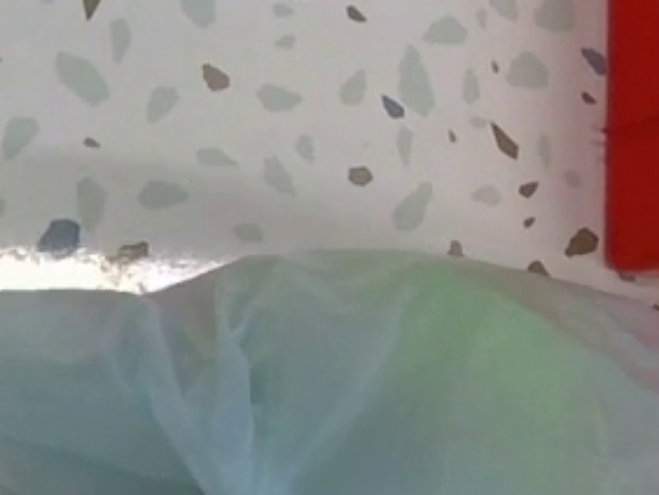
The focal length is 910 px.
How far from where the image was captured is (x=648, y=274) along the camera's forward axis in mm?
412

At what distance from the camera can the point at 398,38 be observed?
0.370 m

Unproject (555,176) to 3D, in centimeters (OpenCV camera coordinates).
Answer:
(9.6, -3.0, 39.8)

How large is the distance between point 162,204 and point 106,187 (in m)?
0.020

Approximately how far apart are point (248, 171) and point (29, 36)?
0.283ft

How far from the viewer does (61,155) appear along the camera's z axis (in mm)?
304

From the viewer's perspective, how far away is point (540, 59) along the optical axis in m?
0.402

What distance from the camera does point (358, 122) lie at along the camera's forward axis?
35.7 centimetres

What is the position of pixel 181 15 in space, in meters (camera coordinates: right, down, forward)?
(-0.052, -0.081, 0.330)

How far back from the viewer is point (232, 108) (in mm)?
334

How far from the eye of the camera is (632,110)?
0.396 meters

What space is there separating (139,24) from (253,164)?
0.062m

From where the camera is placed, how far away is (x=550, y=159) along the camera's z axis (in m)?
0.397

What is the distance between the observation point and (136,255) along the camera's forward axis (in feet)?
1.018

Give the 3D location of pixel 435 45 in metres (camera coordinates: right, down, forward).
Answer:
(0.042, -0.080, 0.378)
